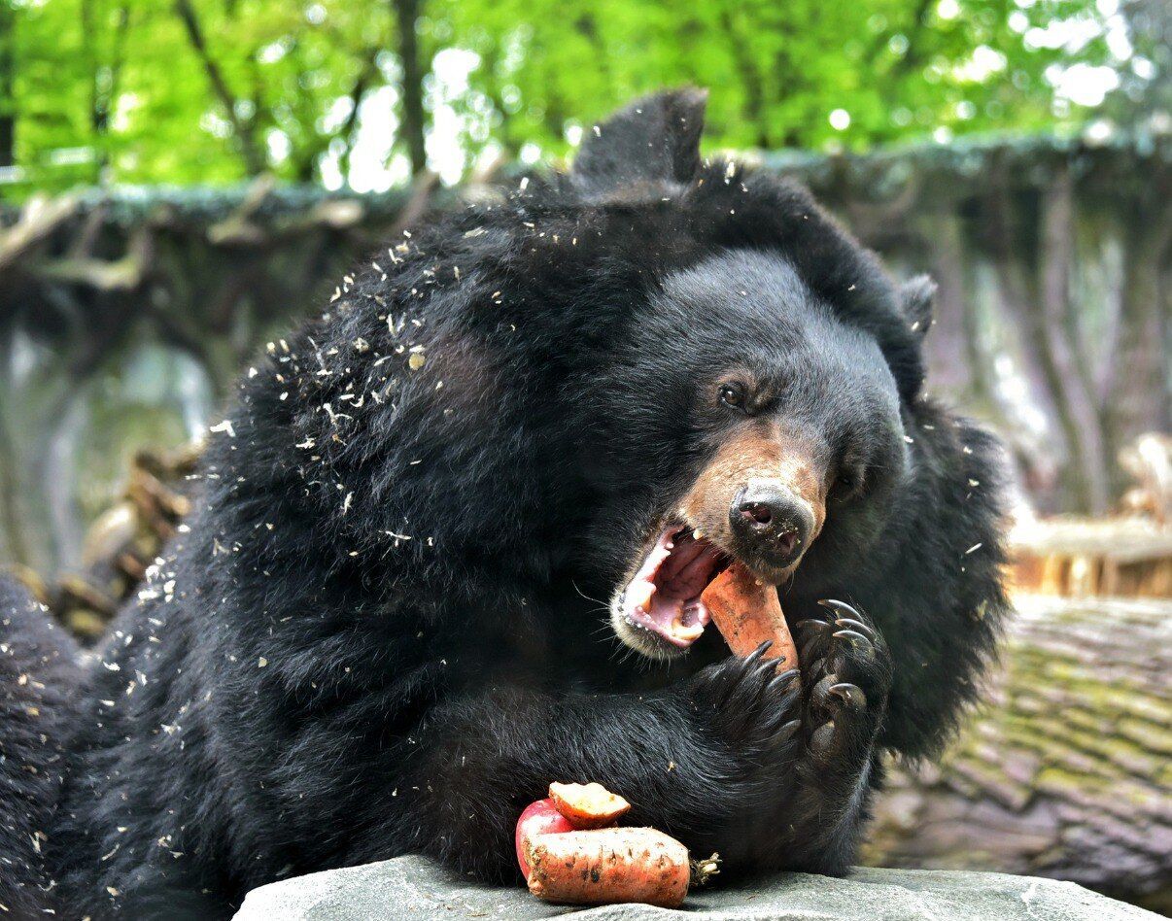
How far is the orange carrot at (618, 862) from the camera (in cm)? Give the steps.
Endpoints: (527, 862), (690, 868)
Actual size ≈ 26.2 cm
Size in the image = √((690 − 527)² + (868 − 862)²) = 163 px
Focal length ≈ 1240 px
Distance = focal length × actual size / size in the image = 1240 × 26.2 / 163 = 199.3 cm
